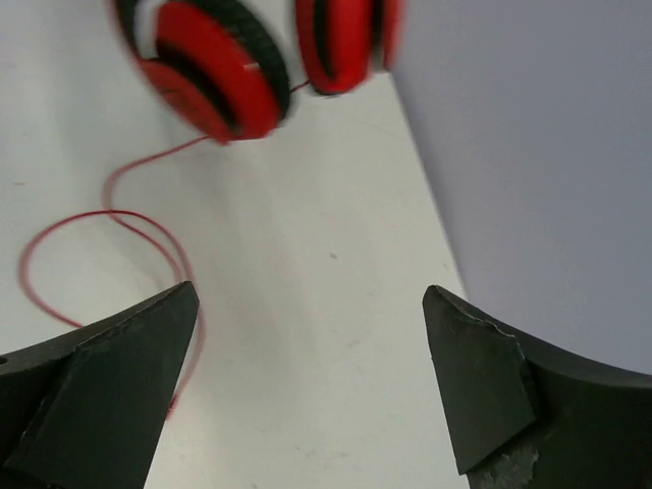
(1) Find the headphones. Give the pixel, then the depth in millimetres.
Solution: (205, 71), 204 millimetres
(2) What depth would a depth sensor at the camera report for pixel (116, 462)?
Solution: Approximately 94 millimetres.
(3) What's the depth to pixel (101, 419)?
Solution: Approximately 87 millimetres.
